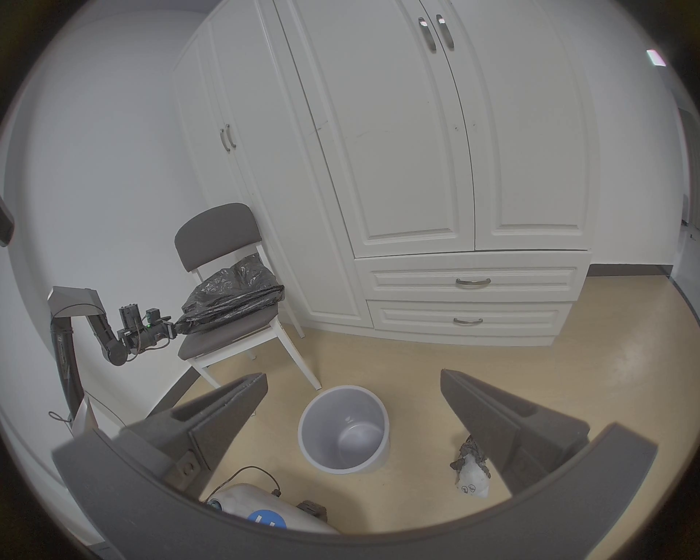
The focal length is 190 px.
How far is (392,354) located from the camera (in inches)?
31.69

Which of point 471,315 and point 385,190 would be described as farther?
point 471,315

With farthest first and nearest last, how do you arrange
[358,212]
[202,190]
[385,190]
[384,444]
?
[202,190], [358,212], [385,190], [384,444]

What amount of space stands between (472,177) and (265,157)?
2.210 feet

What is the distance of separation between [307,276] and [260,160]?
0.517 m

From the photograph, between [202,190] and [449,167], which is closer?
[449,167]

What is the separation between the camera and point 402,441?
480mm

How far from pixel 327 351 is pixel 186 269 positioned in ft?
2.536

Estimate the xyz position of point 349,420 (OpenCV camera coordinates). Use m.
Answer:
(0.001, 0.466, 0.542)

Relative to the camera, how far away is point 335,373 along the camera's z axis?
0.791 m

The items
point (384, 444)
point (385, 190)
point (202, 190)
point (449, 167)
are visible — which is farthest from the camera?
point (202, 190)

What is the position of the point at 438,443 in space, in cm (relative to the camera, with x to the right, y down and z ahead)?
(27.5, 50.6, 43.9)

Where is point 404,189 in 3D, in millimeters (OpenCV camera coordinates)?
(154, -254, 483)

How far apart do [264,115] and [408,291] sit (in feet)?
2.639

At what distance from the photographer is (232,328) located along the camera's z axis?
502 millimetres

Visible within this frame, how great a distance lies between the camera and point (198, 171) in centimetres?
74.7

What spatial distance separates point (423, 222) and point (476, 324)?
0.438 meters

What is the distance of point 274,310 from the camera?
0.549m

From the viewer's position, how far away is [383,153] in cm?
44.9

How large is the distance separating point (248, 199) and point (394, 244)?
641 mm

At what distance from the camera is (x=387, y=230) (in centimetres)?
57.3

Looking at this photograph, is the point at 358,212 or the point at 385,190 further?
the point at 358,212

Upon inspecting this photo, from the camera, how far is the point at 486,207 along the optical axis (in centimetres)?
41.7
